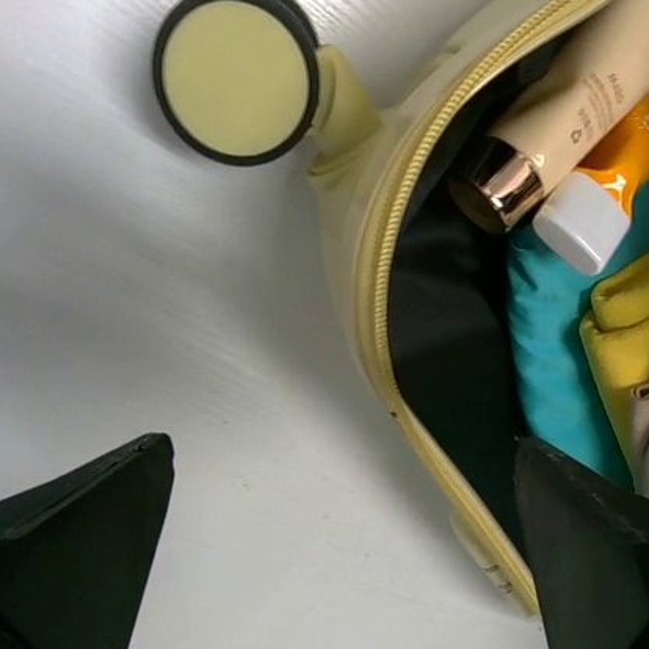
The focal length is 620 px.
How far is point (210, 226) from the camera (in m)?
0.268
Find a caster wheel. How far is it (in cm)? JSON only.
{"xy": [235, 79], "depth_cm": 19.9}
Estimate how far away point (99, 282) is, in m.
0.266
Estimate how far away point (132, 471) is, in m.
0.125
